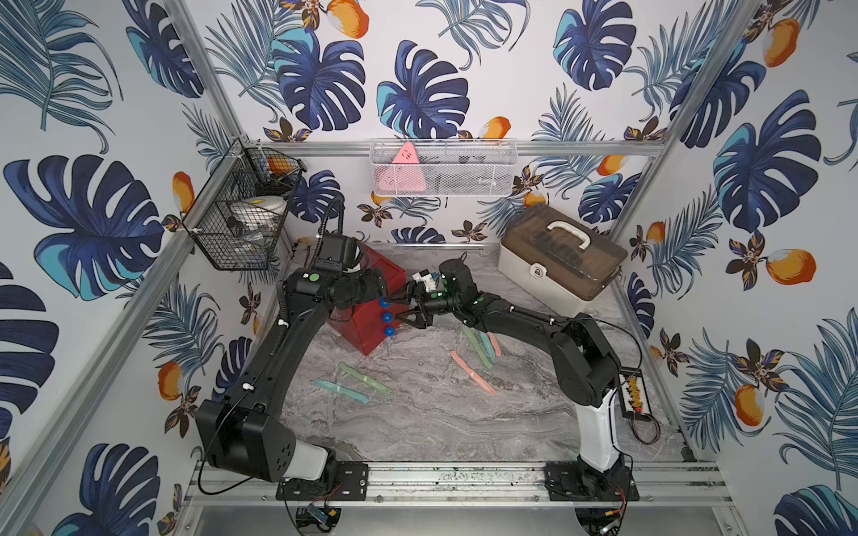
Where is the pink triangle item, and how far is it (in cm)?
(405, 177), 89.4 cm
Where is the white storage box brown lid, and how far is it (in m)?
(544, 245), 0.946 m
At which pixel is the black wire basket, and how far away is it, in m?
(237, 222), 0.838 m
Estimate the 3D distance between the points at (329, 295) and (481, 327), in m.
0.326
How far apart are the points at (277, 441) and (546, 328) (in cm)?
44.4
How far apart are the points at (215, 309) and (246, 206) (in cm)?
28.3
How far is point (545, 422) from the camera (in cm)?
85.0
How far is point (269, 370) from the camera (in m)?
0.445
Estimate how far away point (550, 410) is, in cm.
86.8
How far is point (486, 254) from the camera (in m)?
1.220
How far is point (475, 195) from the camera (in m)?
0.940
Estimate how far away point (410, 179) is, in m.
0.896
